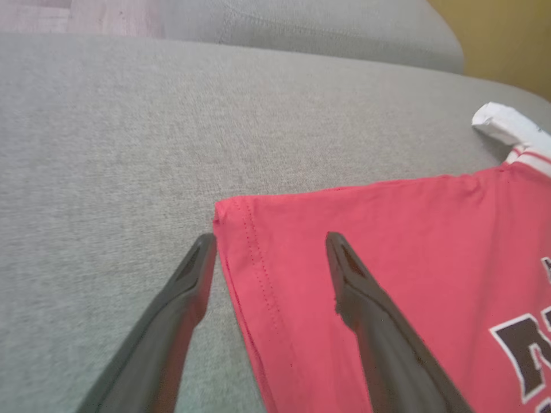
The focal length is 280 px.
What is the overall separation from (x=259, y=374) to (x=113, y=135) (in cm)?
15.4

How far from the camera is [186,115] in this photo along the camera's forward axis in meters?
0.192

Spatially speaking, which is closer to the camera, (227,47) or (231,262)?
(231,262)

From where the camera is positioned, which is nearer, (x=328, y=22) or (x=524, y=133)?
(x=524, y=133)

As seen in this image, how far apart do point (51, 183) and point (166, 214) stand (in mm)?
60

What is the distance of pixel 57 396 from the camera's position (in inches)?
3.77

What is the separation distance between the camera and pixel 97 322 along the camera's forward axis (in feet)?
0.367

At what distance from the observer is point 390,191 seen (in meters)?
0.197

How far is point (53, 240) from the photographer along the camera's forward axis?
12.4 centimetres

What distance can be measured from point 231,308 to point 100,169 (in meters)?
0.104

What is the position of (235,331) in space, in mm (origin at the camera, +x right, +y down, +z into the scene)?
(-18, 57, 125)

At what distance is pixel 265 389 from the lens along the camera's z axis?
0.115 meters

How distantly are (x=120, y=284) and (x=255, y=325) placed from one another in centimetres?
6.3

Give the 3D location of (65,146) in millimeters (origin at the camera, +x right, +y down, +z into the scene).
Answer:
(-118, -34, 154)

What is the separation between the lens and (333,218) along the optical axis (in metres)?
0.171

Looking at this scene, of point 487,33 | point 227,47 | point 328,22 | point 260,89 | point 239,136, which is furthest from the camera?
point 487,33

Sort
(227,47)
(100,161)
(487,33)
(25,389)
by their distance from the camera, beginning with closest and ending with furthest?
(25,389) < (100,161) < (227,47) < (487,33)

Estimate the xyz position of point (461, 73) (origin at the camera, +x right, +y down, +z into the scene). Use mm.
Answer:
(413, -297, 632)

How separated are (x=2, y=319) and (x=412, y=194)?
235mm

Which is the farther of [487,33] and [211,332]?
[487,33]

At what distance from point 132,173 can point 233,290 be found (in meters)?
0.086

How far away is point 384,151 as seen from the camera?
0.740 feet

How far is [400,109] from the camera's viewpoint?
27.4cm
